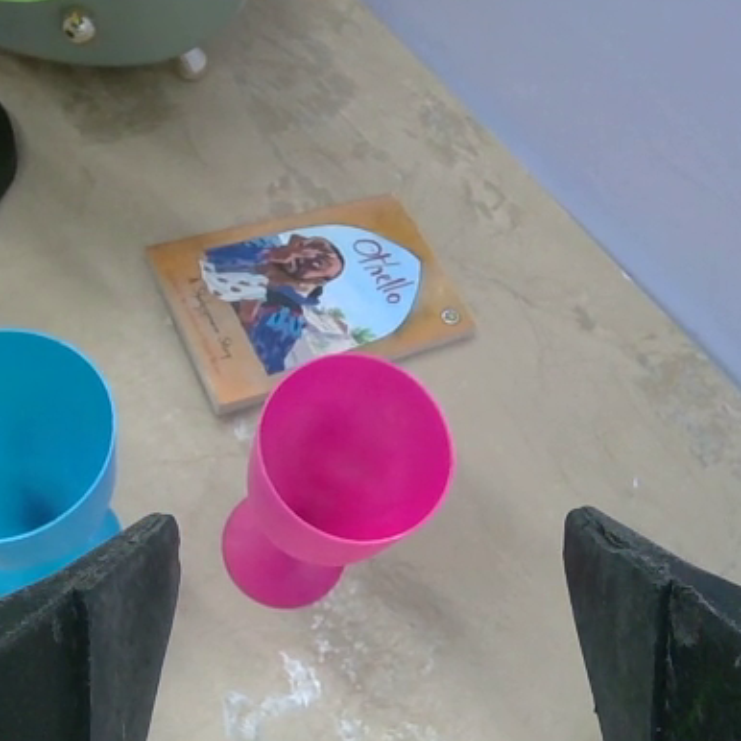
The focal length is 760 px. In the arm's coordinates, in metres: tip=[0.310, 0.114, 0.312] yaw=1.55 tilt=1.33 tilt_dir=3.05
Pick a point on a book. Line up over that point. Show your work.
Book: at (310, 296)
Spot straight below the gripper: (216, 690)
Offset right in the picture: about 0.041 m
Offset up in the picture: about 0.258 m
Picture right, in the arm's axes = (cos(yaw), sin(yaw)) = (cos(1.55), sin(1.55)) = (0.021, 1.000)
Picture up, in the arm's axes = (-sin(yaw), cos(yaw)) = (-1.000, 0.021)
Move = offset right * picture right + offset up * picture up = 0.041 * (0.021, 1.000) + 0.258 * (-1.000, 0.021) = (-0.257, 0.046) m
Target = tip + move = (0.310, 0.114) + (-0.257, 0.046) = (0.053, 0.160) m
Length of the move = sqrt((-0.257)^2 + 0.046^2) = 0.261 m
Already lined up (within 0.02 m)? 0.261 >= 0.02, so no
